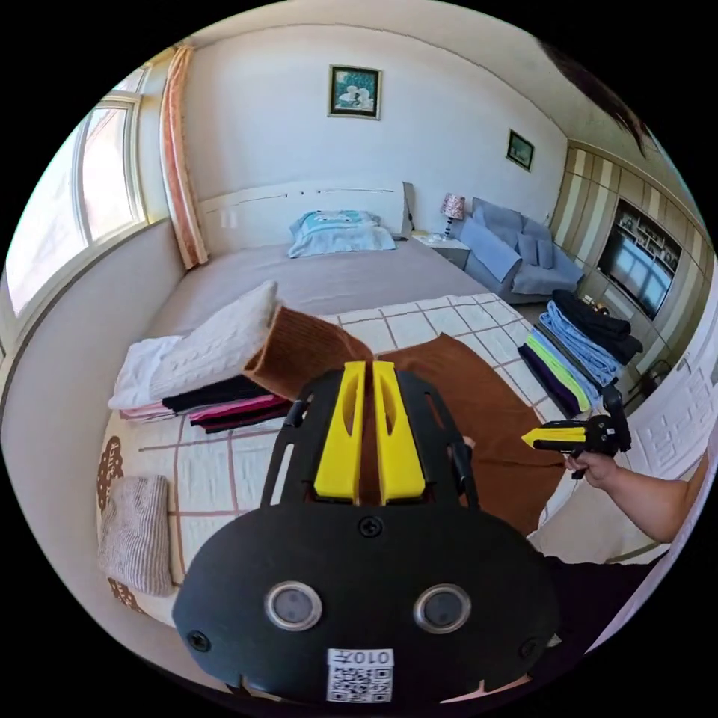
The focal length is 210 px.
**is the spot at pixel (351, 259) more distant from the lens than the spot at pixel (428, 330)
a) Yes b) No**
a

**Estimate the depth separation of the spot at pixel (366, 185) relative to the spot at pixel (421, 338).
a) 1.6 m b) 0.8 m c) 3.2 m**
b

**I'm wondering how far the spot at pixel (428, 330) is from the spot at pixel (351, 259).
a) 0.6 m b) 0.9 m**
b

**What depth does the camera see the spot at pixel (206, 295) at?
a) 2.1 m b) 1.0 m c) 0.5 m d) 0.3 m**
b

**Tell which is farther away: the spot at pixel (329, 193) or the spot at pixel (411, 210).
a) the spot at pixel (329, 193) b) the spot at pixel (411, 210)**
b

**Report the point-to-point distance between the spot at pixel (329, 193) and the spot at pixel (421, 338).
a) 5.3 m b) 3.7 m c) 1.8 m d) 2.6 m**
c

